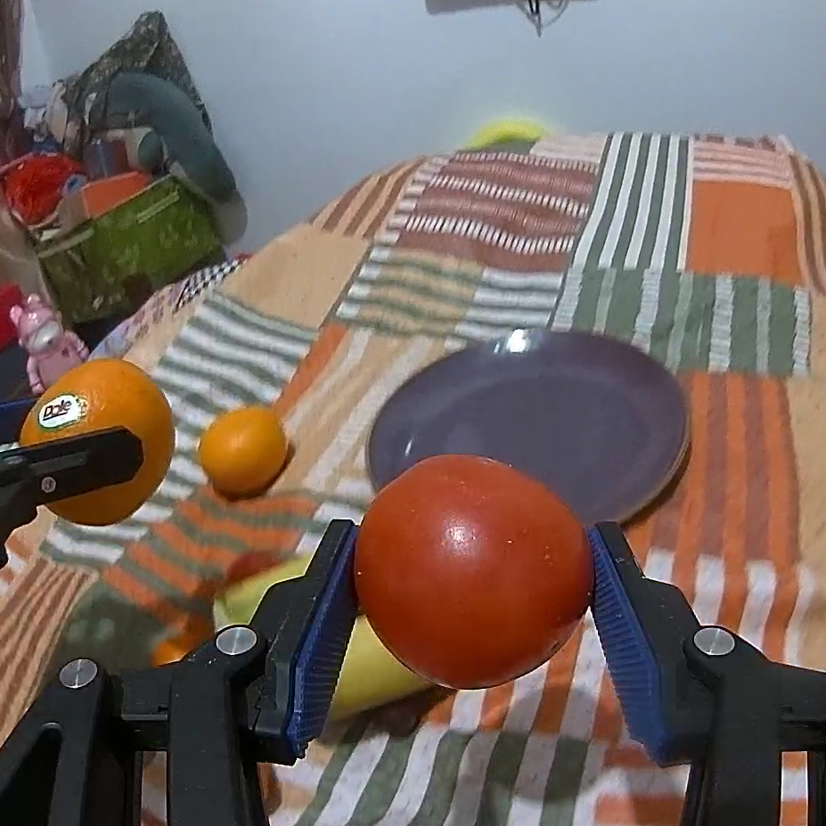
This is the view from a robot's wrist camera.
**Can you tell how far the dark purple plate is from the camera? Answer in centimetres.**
34.4cm

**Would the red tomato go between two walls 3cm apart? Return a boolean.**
false

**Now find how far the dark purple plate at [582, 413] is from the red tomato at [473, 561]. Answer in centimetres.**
26.4cm

